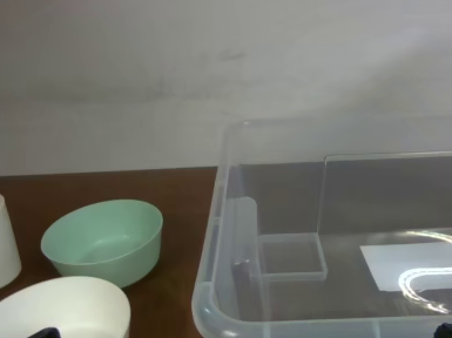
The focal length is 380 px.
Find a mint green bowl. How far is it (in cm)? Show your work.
Position in the image: (101, 242)
Opposite edges: (49, 227), (159, 249)
Span in pixels = √((159 − 49)² + (249 − 227)²) = 112 px
Physical span ≈ 11.7 cm
Distance from the camera = focal length × physical span ÷ span in pixels = 380 × 11.7 ÷ 112 = 39.7 cm
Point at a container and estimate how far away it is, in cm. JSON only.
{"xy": [404, 223], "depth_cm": 42.1}
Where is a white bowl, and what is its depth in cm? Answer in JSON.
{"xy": [72, 304], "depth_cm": 31.5}
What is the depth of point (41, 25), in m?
0.54
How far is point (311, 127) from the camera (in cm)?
35.5
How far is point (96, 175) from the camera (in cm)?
62.7
